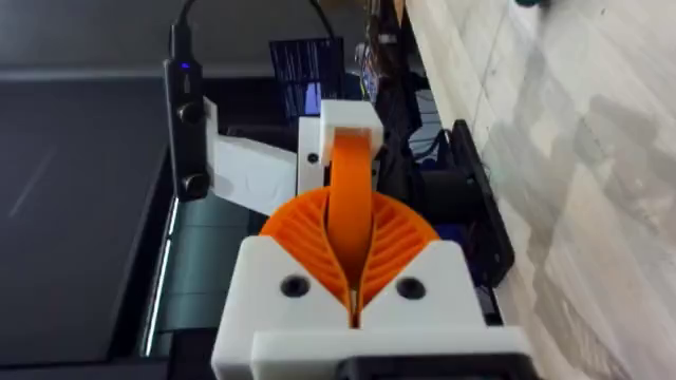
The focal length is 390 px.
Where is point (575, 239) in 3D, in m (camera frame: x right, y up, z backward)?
(0.167, -0.039, -0.278)

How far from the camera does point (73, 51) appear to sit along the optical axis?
2.999 meters

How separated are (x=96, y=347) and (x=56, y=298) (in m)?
0.444

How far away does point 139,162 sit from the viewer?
2.943m

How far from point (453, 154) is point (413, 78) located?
0.423 m

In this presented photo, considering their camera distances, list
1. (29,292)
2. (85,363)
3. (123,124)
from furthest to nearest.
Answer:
(123,124), (29,292), (85,363)

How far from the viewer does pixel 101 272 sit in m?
2.513

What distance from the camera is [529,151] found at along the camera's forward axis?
33.8 cm

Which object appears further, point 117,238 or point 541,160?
point 117,238

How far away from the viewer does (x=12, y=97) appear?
312.1 cm

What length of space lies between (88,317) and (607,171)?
2.857 meters

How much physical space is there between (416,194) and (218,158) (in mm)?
205

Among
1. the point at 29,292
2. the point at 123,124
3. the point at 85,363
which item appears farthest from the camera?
the point at 123,124

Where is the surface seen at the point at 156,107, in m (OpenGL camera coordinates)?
(-1.526, 0.638, -3.173)

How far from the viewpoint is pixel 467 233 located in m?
0.470

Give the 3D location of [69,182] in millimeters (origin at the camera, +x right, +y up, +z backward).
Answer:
(-2000, 18, -2822)

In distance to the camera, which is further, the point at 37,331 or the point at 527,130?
the point at 37,331

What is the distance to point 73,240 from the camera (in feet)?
8.568

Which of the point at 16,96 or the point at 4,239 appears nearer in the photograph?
the point at 4,239

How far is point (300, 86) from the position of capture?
2.144 meters

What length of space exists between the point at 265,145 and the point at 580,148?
0.267m

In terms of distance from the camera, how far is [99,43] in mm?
2941

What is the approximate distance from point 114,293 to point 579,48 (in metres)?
2.829
